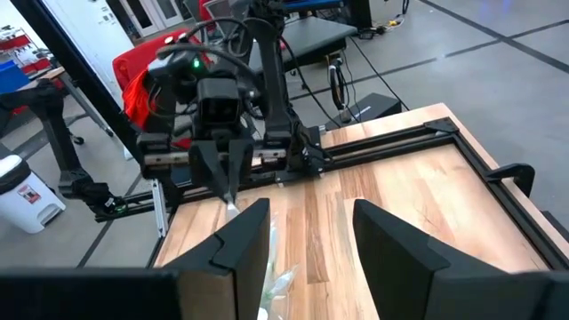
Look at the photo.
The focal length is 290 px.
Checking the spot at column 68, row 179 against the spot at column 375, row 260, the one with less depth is the spot at column 375, row 260.
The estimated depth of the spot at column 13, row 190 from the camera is 232 cm.
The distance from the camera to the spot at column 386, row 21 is 403 cm.
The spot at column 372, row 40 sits 372 cm from the camera.
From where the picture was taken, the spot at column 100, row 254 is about 203 cm away.
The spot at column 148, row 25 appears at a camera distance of 481 cm.
